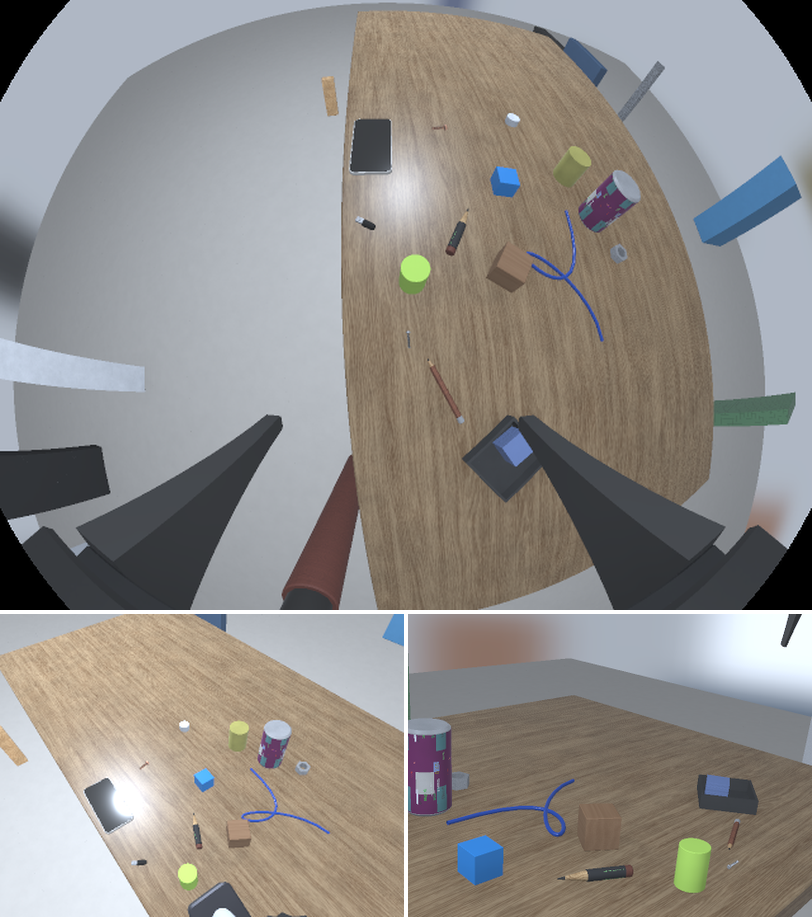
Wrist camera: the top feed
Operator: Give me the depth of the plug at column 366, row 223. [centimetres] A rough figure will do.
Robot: Approx. 40 centimetres.
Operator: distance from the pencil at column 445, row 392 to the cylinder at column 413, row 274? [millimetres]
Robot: Approx. 155 millimetres.
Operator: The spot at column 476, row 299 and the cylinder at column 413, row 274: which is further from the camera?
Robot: The spot at column 476, row 299.
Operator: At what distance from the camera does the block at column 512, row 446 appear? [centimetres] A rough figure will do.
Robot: Approx. 31 centimetres.
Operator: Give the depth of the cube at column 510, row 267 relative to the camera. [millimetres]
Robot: Approx. 359 millimetres.
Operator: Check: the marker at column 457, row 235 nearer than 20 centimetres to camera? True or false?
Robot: False.
